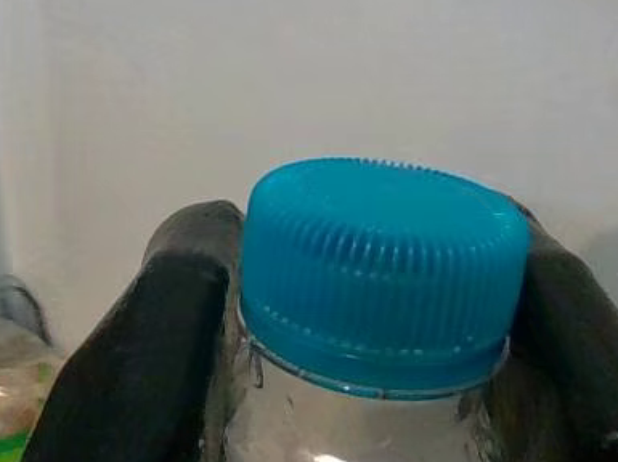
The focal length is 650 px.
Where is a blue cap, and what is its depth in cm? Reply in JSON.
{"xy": [384, 267], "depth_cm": 6.1}
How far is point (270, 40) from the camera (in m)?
0.15
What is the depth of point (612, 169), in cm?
10.7
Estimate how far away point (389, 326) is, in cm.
6.2
